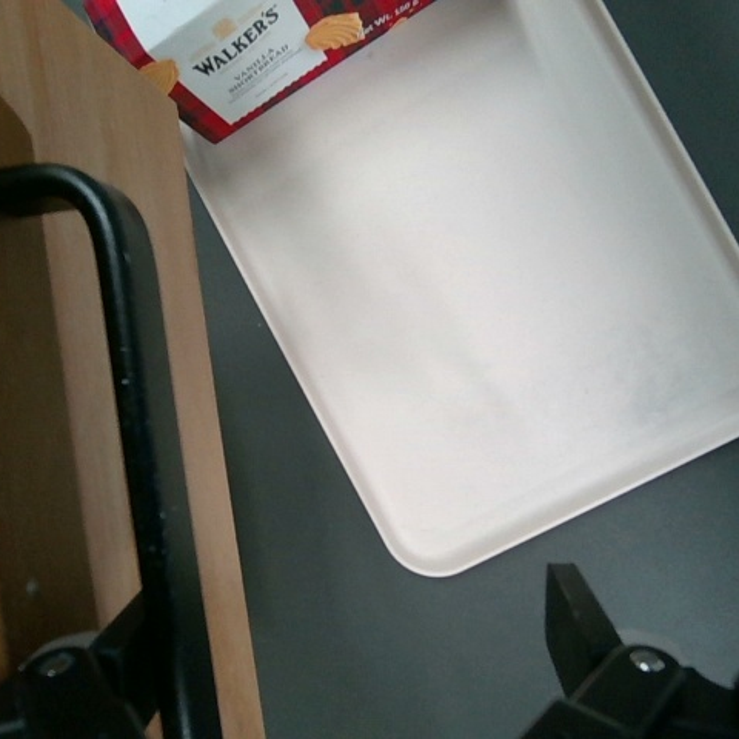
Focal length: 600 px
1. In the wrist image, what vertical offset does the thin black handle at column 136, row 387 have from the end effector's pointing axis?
Up 0.054 m
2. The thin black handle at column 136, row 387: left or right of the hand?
Left
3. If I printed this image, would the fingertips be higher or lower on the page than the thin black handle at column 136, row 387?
Lower
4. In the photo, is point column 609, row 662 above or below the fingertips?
Below
